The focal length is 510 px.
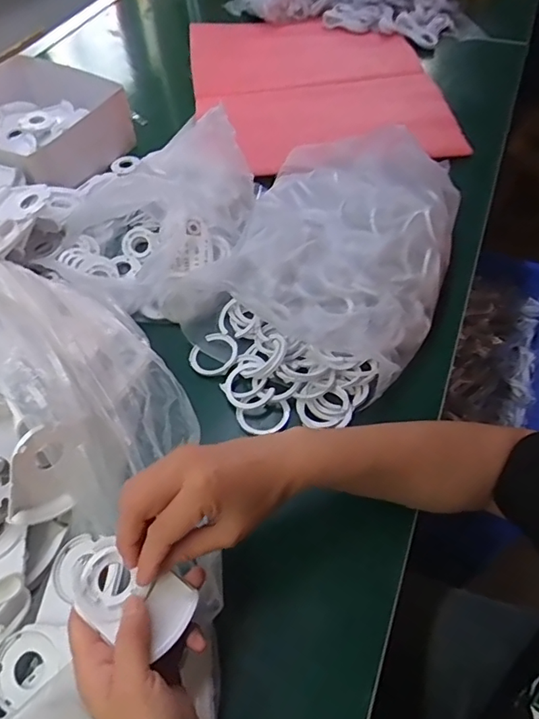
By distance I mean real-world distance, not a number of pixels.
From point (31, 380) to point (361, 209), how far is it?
0.383m

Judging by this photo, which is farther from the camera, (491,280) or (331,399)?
(491,280)

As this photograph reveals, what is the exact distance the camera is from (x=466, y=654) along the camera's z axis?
47.4 cm

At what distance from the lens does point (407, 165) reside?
58.5cm

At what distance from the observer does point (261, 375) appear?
20.27 inches

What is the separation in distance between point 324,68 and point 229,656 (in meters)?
0.977

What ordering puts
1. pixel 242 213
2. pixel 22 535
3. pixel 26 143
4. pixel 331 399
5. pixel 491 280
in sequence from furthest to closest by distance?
pixel 491 280 > pixel 26 143 > pixel 242 213 > pixel 331 399 > pixel 22 535

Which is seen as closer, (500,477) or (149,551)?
(149,551)

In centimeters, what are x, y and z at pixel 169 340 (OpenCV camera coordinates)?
(-11.0, -2.1, 55.8)

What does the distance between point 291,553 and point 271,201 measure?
403mm

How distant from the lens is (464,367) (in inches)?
34.75

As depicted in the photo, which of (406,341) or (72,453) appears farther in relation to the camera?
(406,341)

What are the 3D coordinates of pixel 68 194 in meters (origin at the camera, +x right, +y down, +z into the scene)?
(-0.264, -0.215, 0.668)

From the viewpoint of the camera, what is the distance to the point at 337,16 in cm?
100.1

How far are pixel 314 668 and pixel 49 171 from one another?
0.646m

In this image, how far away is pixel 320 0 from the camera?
3.359ft

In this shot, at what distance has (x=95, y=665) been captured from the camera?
0.307m

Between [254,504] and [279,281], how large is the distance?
267 millimetres

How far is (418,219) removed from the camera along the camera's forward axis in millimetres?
541

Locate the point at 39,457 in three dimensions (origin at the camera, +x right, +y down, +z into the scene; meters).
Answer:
(-0.179, 0.076, 0.396)

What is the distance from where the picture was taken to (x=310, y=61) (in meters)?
0.976

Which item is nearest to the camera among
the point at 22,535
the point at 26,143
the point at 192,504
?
the point at 192,504

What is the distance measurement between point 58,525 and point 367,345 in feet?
1.032
